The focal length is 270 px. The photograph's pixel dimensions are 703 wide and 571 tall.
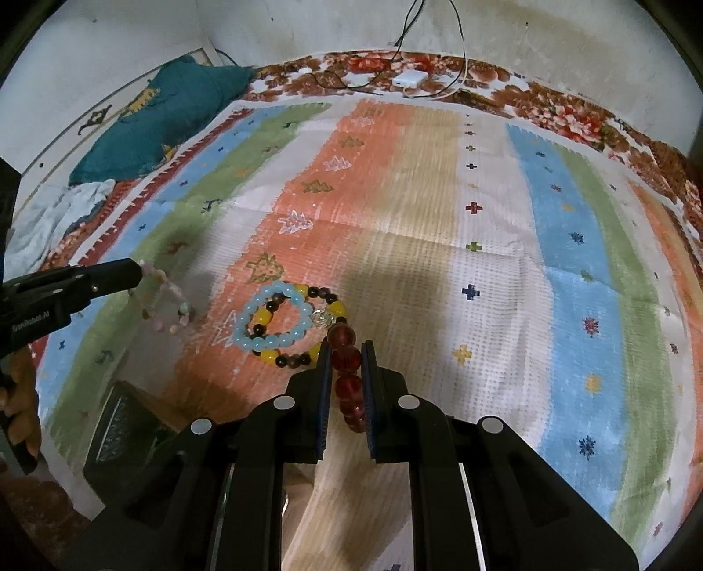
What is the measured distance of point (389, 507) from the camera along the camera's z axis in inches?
5.10

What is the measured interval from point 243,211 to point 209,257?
3.02 inches

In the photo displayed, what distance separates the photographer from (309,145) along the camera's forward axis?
0.395 m

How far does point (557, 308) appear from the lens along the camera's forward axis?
0.645ft

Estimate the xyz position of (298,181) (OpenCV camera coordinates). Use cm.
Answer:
(-6.8, -14.1, 33.5)

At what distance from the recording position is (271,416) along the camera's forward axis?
7.1 centimetres

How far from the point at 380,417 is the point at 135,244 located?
416 millimetres

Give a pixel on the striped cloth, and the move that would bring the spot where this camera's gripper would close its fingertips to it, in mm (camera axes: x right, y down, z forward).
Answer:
[483,245], offset (132, -79, 117)

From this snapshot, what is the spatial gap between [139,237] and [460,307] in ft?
1.434

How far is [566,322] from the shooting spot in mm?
189

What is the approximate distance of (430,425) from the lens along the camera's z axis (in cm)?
6.7

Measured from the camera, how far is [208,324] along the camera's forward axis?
0.222 meters

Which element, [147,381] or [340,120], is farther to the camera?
[340,120]

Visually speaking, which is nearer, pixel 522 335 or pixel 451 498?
pixel 451 498

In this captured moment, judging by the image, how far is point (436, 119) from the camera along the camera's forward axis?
426 mm

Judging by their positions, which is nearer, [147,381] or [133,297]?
[147,381]

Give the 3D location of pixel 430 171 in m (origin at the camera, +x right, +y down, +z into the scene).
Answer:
(0.108, -0.157, 0.329)

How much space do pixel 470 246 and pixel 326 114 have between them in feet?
1.365
